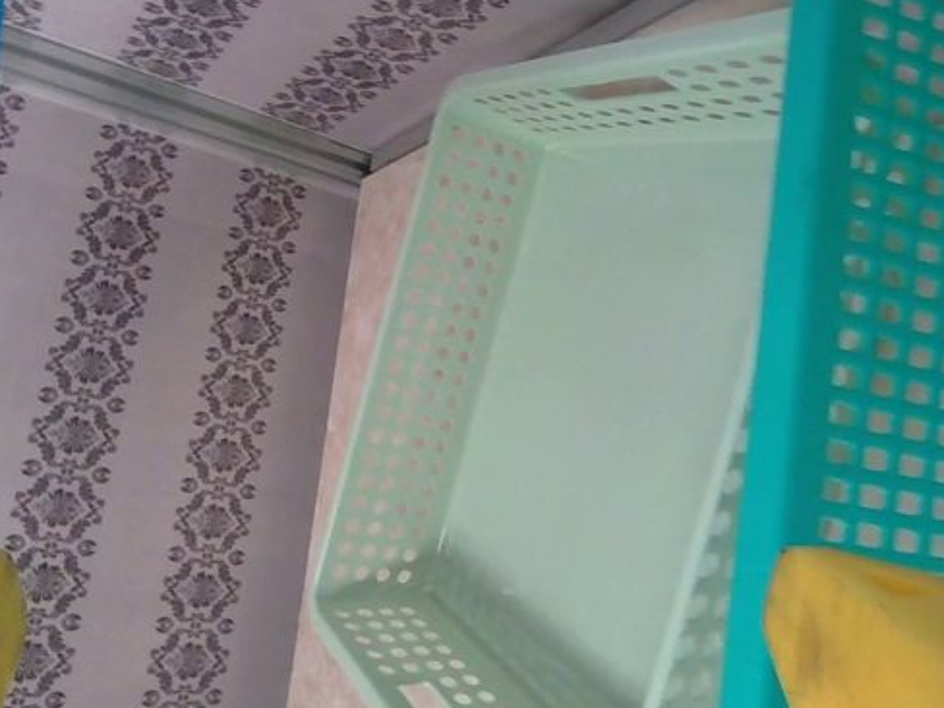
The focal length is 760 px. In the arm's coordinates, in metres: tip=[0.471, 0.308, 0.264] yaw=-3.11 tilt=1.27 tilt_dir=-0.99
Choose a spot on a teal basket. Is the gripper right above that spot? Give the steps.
Teal basket: at (879, 453)
Spot straight below the gripper: right of the picture
Offset right in the picture ≈ -0.025 m
Offset up in the picture ≈ 0.050 m
Picture right, in the arm's axes = (cos(yaw), sin(yaw)) = (cos(-3.11), sin(-3.11)) = (-1.000, -0.032)
Picture up, in the arm's axes = (-sin(yaw), cos(yaw)) = (0.032, -1.000)
Move = offset right · picture right + offset up · picture up = -0.025 · (-1.000, -0.032) + 0.050 · (0.032, -1.000) = (0.027, -0.049) m
New position = tip + move = (0.471, 0.308) + (0.027, -0.049) = (0.498, 0.259) m
Length of the move = √(0.027² + (-0.049)²) = 0.056 m
Lined up (within 0.02 m)? 0.056 ≥ 0.02, so no
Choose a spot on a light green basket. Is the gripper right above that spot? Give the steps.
Light green basket: at (521, 590)
Spot straight below the gripper: right of the picture
Offset right in the picture ≈ -0.267 m
Offset up in the picture ≈ 0.047 m
Picture right, in the arm's axes = (cos(yaw), sin(yaw)) = (cos(-3.11), sin(-3.11)) = (-1.000, -0.032)
Picture up, in the arm's axes = (-sin(yaw), cos(yaw)) = (0.032, -1.000)
Move = offset right · picture right + offset up · picture up = -0.267 · (-1.000, -0.032) + 0.047 · (0.032, -1.000) = (0.269, -0.038) m
New position = tip + move = (0.471, 0.308) + (0.269, -0.038) = (0.740, 0.270) m
Length of the move = √(0.269² + (-0.038)²) = 0.272 m
Lined up (within 0.02 m)? 0.272 ≥ 0.02, so no
